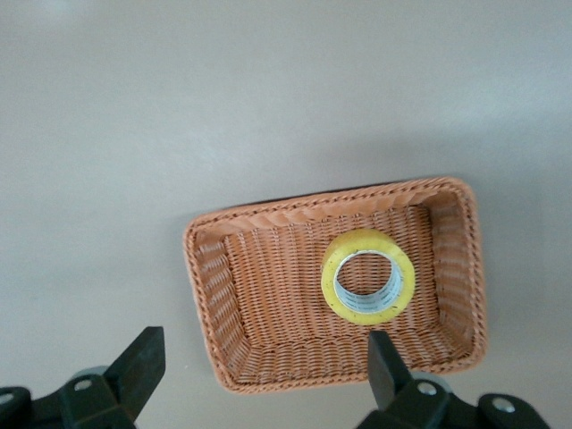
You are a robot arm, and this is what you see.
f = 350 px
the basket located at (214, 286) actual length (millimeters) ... 347
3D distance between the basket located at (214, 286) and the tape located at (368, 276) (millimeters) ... 208
